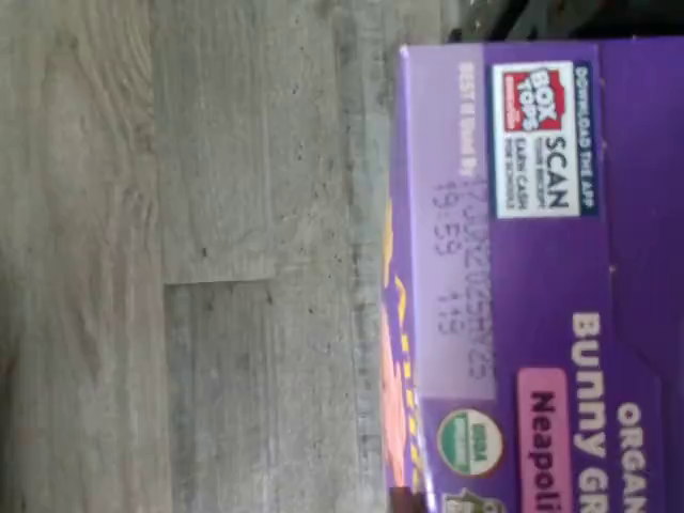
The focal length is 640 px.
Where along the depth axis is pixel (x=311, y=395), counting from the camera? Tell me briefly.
Around 49.3 cm.
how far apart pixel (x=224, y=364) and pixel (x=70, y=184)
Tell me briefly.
About 18.2 cm.
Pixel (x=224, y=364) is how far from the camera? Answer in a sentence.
The depth is 49.2 cm.
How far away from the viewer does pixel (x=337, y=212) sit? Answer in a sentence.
It's about 50.1 cm away.
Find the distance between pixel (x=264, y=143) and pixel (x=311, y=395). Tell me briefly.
19.8 cm
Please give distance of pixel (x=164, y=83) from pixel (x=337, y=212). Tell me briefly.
Somewhere around 16.6 cm.
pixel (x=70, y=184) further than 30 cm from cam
yes
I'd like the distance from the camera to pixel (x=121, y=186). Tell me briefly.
49.7 cm.
